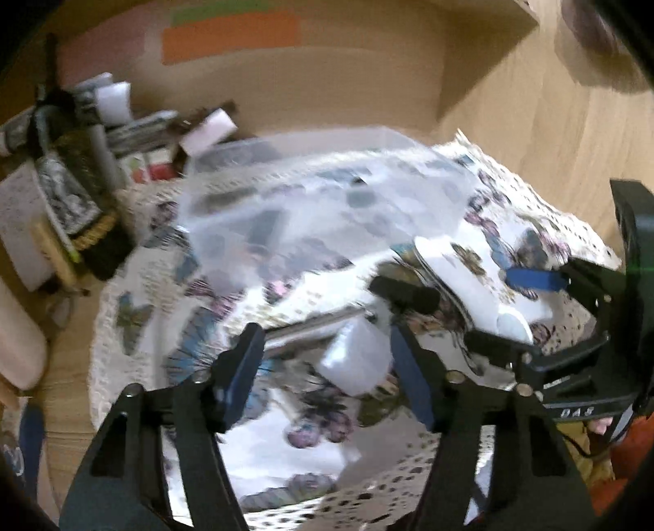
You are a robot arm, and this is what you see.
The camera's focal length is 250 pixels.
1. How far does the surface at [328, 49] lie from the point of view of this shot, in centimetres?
Approx. 29.5 centimetres.
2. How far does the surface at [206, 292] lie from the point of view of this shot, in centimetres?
Approx. 18.9 centimetres.
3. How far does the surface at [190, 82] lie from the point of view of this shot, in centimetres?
Approx. 25.3 centimetres.
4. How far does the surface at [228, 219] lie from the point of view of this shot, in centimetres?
Approx. 14.3 centimetres.
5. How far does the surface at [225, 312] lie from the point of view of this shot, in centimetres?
Approx. 17.6 centimetres.
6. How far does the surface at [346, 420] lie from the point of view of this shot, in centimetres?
Approx. 12.6 centimetres.
